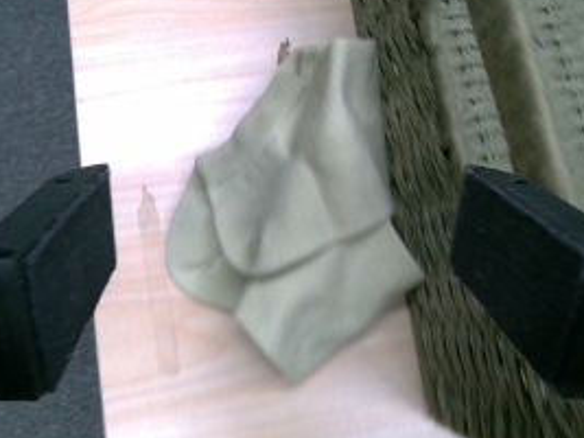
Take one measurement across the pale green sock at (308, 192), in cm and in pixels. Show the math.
True size: about 11.3 cm
Opposite edges: (234, 129), (415, 285)
Size in pixels = sqrt((415 - 234)^2 + (285 - 129)^2) = 239 px
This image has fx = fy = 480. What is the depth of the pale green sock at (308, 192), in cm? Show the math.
Distance = focal length * true size / size in pixels = 480 * 11.3 / 239 = 22.7 cm
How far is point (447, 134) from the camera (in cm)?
17.8
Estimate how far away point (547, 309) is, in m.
0.08
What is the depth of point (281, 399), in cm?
21.8
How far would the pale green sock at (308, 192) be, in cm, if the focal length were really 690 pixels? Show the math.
Distance = focal length * true size / size in pixels = 690 * 11.3 / 239 = 32.6 cm
